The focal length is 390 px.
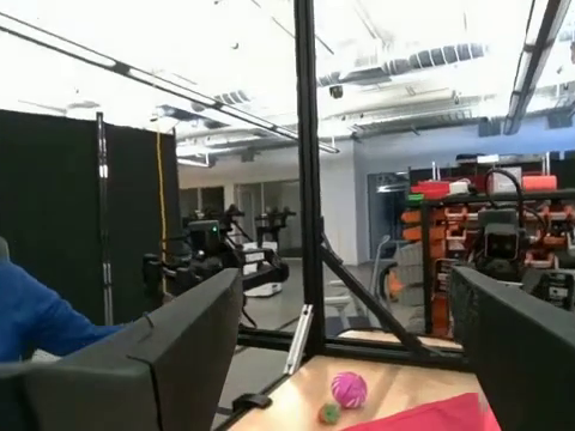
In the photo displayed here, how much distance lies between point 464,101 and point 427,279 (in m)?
3.109

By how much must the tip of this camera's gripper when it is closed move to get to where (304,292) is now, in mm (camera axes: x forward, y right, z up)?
(723, 22, -147)

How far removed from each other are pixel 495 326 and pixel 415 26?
395.6cm

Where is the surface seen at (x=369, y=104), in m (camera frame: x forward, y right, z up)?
(4.798, 1.032, 1.386)

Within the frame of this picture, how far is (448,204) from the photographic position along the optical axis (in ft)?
7.810

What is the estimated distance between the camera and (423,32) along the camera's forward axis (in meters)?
3.504

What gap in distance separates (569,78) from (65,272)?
488.6cm

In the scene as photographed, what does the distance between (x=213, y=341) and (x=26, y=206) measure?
88.63 inches

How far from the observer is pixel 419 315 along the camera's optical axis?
2753 millimetres

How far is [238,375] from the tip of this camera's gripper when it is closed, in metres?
0.715

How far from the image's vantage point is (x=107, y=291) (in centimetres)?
223.8

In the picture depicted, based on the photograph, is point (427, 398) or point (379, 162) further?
point (379, 162)

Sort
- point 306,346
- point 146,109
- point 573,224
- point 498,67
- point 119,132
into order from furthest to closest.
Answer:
point 146,109 → point 498,67 → point 119,132 → point 573,224 → point 306,346

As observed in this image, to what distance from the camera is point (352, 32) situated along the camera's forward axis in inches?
140.92

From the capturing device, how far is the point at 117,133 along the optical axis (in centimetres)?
239.9

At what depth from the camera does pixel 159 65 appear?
4.064 metres

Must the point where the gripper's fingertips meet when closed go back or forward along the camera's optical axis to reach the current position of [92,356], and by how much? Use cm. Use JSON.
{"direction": "back", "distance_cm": 4.7}

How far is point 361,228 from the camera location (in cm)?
511.3

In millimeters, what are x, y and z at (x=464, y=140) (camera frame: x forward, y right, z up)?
(4826, 2262, 957)

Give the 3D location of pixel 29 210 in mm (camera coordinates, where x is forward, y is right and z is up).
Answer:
(1956, -1269, 26)

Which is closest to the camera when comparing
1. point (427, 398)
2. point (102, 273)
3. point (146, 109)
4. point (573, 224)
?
point (427, 398)

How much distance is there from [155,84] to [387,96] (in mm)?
2711

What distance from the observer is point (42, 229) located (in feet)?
6.554

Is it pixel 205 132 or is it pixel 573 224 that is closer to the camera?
pixel 573 224

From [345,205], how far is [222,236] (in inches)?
168.42

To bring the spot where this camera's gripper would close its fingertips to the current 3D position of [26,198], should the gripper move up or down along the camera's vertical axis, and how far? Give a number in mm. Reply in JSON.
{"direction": "up", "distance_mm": 104}

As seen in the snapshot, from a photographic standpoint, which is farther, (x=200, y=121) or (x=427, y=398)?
(x=200, y=121)
